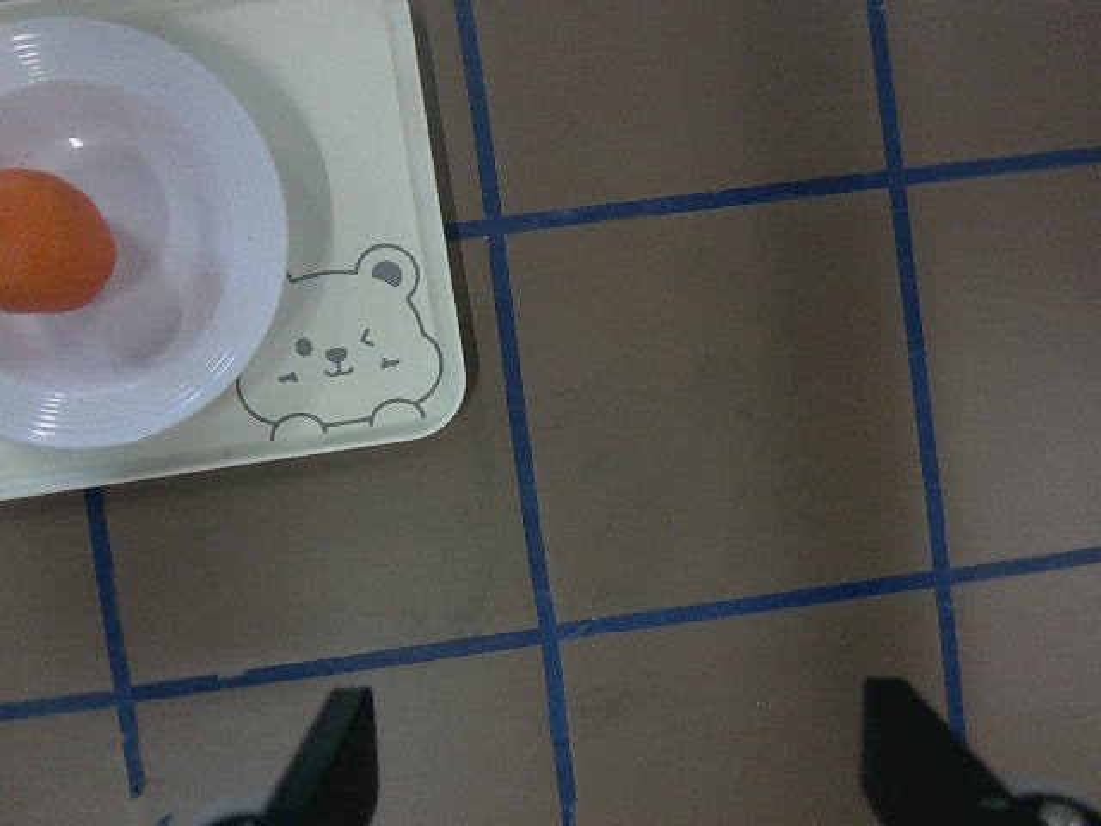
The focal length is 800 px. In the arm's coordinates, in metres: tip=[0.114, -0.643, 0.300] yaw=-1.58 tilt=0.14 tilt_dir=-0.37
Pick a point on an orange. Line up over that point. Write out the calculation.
Orange: pixel (59, 253)
Spot straight below the gripper: (551, 525)
Gap right in the image ≈ -0.237 m
Gap up in the image ≈ 0.147 m
Image right, in the arm's axes = (cos(yaw), sin(yaw)) = (cos(-1.58), sin(-1.58)) = (-0.009, -1.000)
Image up, in the arm's axes = (-sin(yaw), cos(yaw)) = (1.000, -0.009)
Move = gap right × image right + gap up × image up = -0.237 × (-0.009, -1.000) + 0.147 × (1.000, -0.009) = (0.149, 0.236) m
New position = tip + move = (0.114, -0.643) + (0.149, 0.236) = (0.263, -0.407) m
Distance to move = √(0.149² + 0.236²) = 0.279 m
Lined up already (within 0.02 m)? 0.279 ≥ 0.02, so no
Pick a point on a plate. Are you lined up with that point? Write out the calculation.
Plate: pixel (109, 110)
Spot straight below the gripper: (551, 525)
Gap right in the image ≈ -0.234 m
Gap up in the image ≈ 0.234 m
Image right, in the arm's axes = (cos(yaw), sin(yaw)) = (cos(-1.58), sin(-1.58)) = (-0.009, -1.000)
Image up, in the arm's axes = (-sin(yaw), cos(yaw)) = (1.000, -0.009)
Move = gap right × image right + gap up × image up = -0.234 × (-0.009, -1.000) + 0.234 × (1.000, -0.009) = (0.236, 0.232) m
New position = tip + move = (0.114, -0.643) + (0.236, 0.232) = (0.350, -0.411) m
Distance to move = √(0.236² + 0.232²) = 0.331 m
Lined up (within 0.02 m)? 0.331 ≥ 0.02, so no
